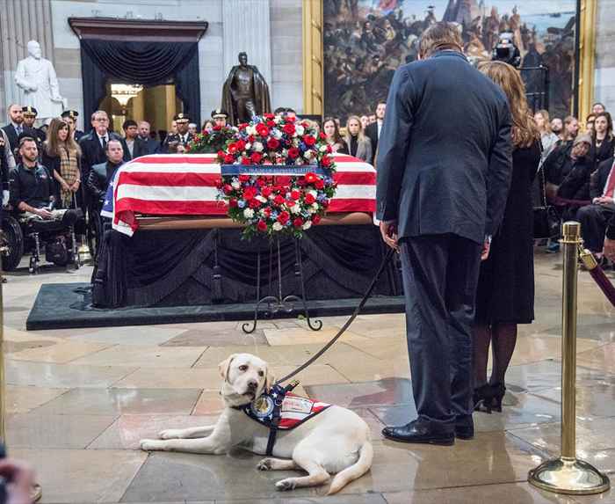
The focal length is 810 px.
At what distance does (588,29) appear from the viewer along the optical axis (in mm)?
19328

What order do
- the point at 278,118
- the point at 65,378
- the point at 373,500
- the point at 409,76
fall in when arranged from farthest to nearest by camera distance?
1. the point at 278,118
2. the point at 65,378
3. the point at 409,76
4. the point at 373,500

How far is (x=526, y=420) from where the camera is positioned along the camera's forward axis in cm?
441

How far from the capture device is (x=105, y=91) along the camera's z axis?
59.2 feet

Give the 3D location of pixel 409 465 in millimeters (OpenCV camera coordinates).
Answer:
(463, 967, 3680)

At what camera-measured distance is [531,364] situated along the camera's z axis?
5.71 metres

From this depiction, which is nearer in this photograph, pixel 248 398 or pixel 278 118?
pixel 248 398

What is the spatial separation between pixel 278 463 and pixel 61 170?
9.42 meters

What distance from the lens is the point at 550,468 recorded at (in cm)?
348

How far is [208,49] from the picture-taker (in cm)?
1838

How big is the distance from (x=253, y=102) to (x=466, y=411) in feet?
30.0

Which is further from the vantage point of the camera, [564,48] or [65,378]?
[564,48]

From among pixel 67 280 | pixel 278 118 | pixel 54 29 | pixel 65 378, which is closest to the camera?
pixel 65 378

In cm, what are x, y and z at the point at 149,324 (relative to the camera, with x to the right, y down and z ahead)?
(-143, 65, 736)

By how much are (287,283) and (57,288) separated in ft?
9.01

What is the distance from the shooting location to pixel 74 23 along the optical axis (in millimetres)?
17344

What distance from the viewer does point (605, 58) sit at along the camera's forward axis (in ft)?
63.4

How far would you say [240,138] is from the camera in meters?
7.15

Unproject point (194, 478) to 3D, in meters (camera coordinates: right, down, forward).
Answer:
(-0.49, 0.97, 3.51)

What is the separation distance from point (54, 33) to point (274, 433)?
15701mm

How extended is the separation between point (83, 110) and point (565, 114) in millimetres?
11103

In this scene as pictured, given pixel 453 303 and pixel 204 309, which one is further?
pixel 204 309

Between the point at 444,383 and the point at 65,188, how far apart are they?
918cm
